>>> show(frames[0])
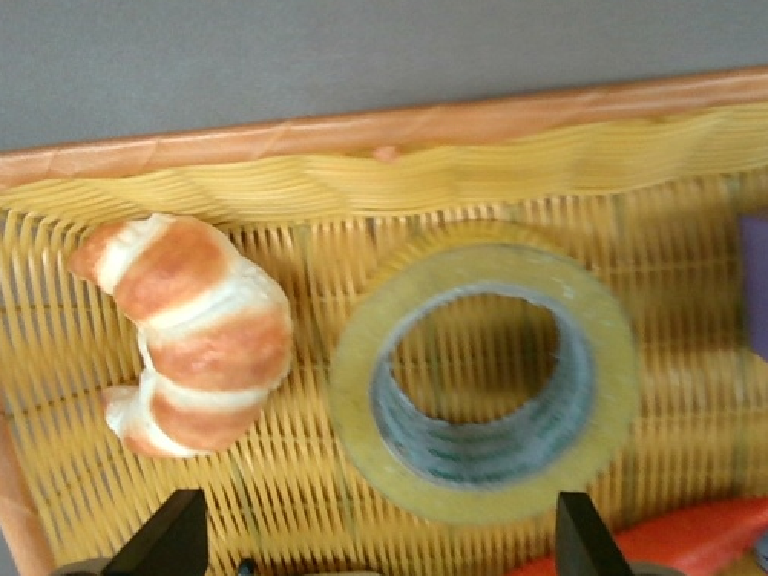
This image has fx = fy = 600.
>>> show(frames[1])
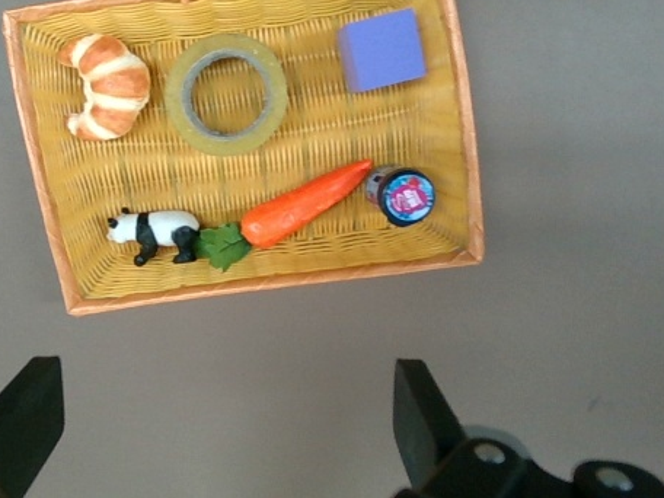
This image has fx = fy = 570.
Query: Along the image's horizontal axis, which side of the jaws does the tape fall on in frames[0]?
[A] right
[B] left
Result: [A] right
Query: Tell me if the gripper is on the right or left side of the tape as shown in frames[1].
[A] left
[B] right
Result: [B] right
